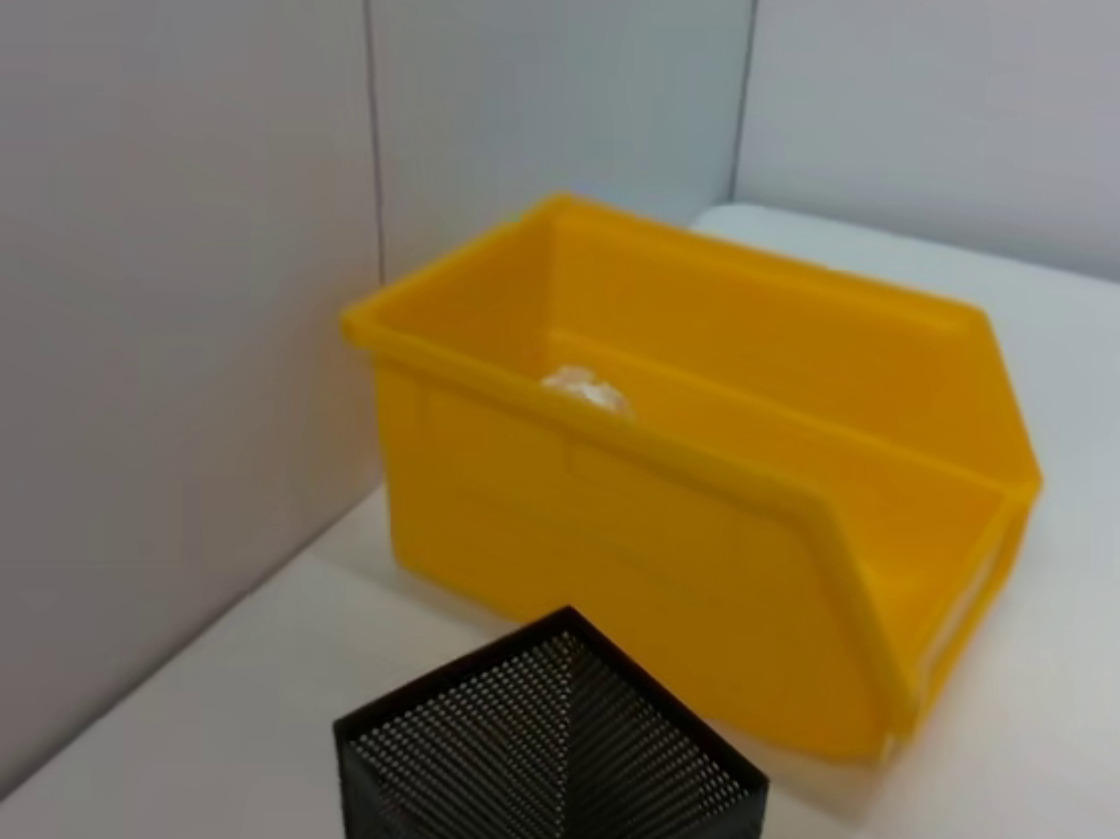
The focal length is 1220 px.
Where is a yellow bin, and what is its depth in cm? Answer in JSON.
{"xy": [794, 531], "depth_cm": 35.6}
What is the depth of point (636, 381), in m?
0.521
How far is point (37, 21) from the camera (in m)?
0.329
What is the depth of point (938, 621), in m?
0.386
